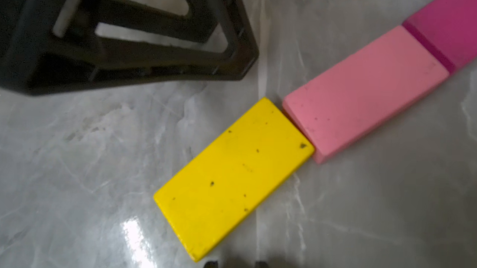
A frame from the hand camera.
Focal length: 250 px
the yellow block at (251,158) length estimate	60 mm
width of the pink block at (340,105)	29 mm
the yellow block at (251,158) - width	29 mm
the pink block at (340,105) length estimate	61 mm
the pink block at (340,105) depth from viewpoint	101 mm
